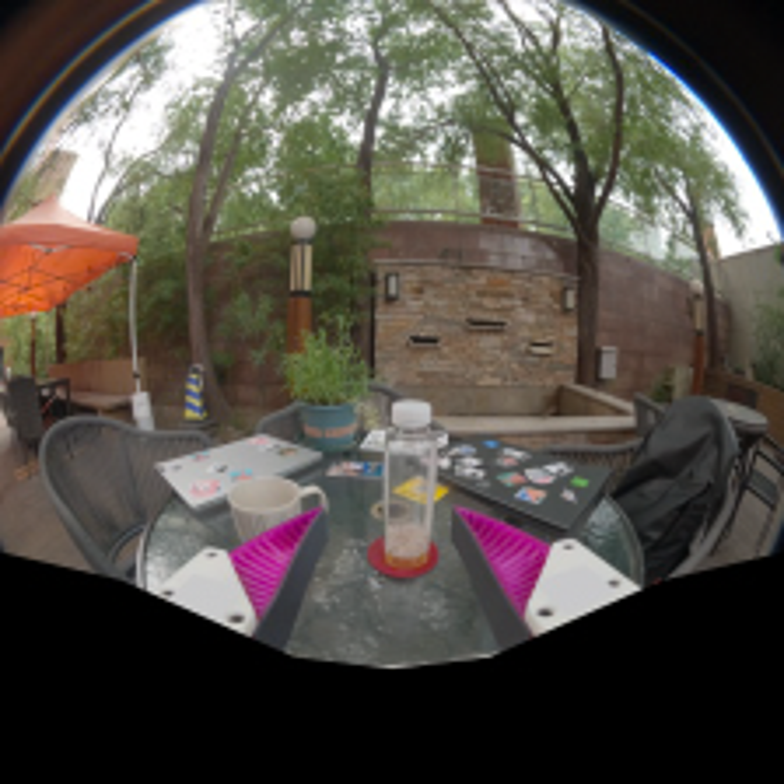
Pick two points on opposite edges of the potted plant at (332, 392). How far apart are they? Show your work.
True span: about 27.0 cm
Opposite edges: (311, 333), (350, 441)
Span in the image = sqrt((350 - 311)^2 + (441 - 333)^2) = 115 px
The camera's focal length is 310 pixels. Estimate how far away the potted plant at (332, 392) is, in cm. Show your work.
Depth = focal length * true span / span in the image = 310 * 27.0 / 115 = 72.8 cm
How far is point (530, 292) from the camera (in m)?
3.028
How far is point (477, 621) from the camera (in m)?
0.229
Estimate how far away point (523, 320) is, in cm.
308.6
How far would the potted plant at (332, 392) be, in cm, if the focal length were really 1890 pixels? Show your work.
Depth = focal length * true span / span in the image = 1890 * 27.0 / 115 = 443.7 cm
